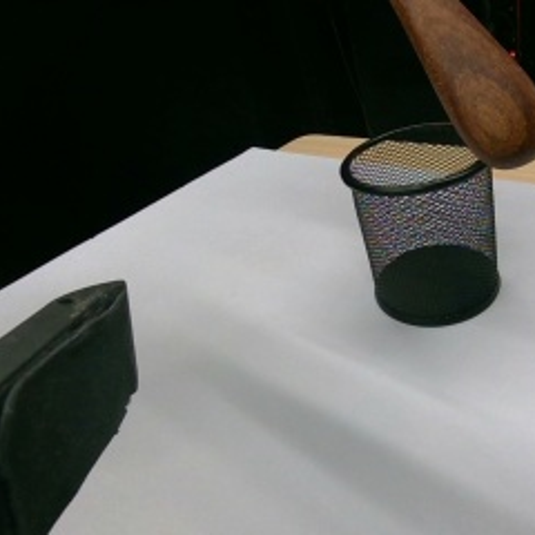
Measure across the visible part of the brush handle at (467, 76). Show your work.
Real size ~ 2.6 cm
Edges: (437, 97), (506, 51)
Apparent size = sqrt((506 - 437)**2 + (97 - 51)**2) = 83 px
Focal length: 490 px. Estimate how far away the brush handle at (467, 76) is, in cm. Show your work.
Distance = focal length * real size / apparent size = 490 * 2.6 / 83 = 15.3 cm
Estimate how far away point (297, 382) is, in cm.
28.9
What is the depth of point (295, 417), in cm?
26.7
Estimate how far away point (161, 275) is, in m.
0.434
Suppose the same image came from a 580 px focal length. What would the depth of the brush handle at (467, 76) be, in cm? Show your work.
Distance = focal length * real size / apparent size = 580 * 2.6 / 83 = 18.2 cm
